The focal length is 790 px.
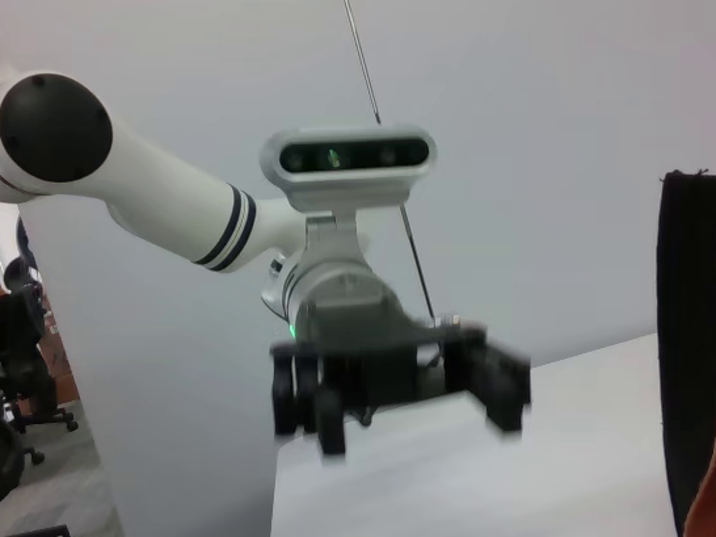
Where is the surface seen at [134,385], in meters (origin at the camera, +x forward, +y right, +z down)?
(0.818, -0.230, 0.120)

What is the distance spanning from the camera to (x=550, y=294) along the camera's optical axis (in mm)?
832

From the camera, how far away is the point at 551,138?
2.668 ft

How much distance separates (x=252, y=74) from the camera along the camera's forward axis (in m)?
0.792

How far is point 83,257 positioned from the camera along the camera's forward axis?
803 millimetres

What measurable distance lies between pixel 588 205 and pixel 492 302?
0.140 meters

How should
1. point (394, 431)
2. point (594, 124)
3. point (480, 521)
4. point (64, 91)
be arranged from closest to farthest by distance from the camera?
point (64, 91) → point (480, 521) → point (394, 431) → point (594, 124)

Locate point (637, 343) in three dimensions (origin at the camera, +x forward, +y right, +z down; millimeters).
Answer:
(809, 283, 76)

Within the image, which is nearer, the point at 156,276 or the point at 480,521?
the point at 480,521

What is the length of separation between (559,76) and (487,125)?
8.6cm

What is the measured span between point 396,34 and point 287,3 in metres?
0.112

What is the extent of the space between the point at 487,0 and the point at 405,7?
0.266ft

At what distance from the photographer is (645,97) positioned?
811mm

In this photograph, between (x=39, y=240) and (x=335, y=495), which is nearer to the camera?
(x=335, y=495)

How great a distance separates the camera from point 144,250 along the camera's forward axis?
2.642ft

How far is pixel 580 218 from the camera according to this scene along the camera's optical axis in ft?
2.704

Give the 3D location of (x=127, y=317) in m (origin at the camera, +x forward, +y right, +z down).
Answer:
(0.811, -0.234, 0.049)

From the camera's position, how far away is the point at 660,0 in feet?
2.619

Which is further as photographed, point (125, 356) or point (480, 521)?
point (125, 356)

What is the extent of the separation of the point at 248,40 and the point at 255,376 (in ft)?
1.115

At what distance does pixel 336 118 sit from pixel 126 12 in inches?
8.98

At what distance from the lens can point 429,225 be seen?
0.818 metres

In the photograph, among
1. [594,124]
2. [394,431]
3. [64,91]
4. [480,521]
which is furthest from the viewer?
[594,124]
